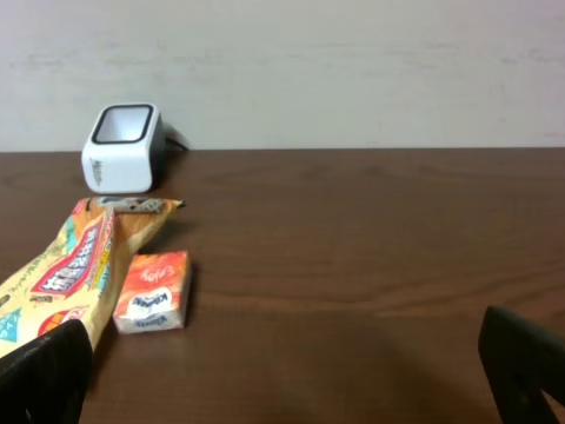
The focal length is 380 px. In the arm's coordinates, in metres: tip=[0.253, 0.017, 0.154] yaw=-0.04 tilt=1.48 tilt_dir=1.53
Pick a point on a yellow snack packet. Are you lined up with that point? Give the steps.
Yellow snack packet: at (44, 289)
Spot straight below the gripper: below the image
Gap right in the image ≈ -0.192 m
Gap up in the image ≈ 0.165 m
Image right, in the arm's axes = (cos(yaw), sin(yaw)) = (cos(-0.04), sin(-0.04)) = (0.999, -0.040)
Image up, in the arm's axes = (-sin(yaw), cos(yaw)) = (0.040, 0.999)
Move = gap right × image right + gap up × image up = -0.192 × (0.999, -0.040) + 0.165 × (0.040, 0.999) = (-0.185, 0.173) m
Target = tip + move = (0.253, 0.017) + (-0.185, 0.173) = (0.068, 0.190) m
Distance to move = √((-0.185)² + 0.173²) = 0.253 m
Lined up (within 0.02 m)? 0.253 ≥ 0.02, so no
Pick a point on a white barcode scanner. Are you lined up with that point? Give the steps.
White barcode scanner: at (120, 146)
Spot straight below the gripper: below the image
Gap right in the image ≈ -0.203 m
Gap up in the image ≈ 0.387 m
Image right, in the arm's axes = (cos(yaw), sin(yaw)) = (cos(-0.04), sin(-0.04)) = (0.999, -0.040)
Image up, in the arm's axes = (-sin(yaw), cos(yaw)) = (0.040, 0.999)
Move = gap right × image right + gap up × image up = -0.203 × (0.999, -0.040) + 0.387 × (0.040, 0.999) = (-0.187, 0.395) m
Target = tip + move = (0.253, 0.017) + (-0.187, 0.395) = (0.066, 0.412) m
Distance to move = √((-0.187)² + 0.395²) = 0.437 m
Lined up (within 0.02 m)? 0.437 ≥ 0.02, so no
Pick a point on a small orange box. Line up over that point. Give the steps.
Small orange box: at (154, 292)
Spot straight below the gripper: below the image
Gap right in the image ≈ -0.103 m
Gap up in the image ≈ 0.163 m
Image right, in the arm's axes = (cos(yaw), sin(yaw)) = (cos(-0.04), sin(-0.04)) = (0.999, -0.040)
Image up, in the arm's axes = (-sin(yaw), cos(yaw)) = (0.040, 0.999)
Move = gap right × image right + gap up × image up = -0.103 × (0.999, -0.040) + 0.163 × (0.040, 0.999) = (-0.096, 0.167) m
Target = tip + move = (0.253, 0.017) + (-0.096, 0.167) = (0.157, 0.184) m
Distance to move = √((-0.096)² + 0.167²) = 0.193 m
Already lined up (within 0.02 m)? 0.193 ≥ 0.02, so no
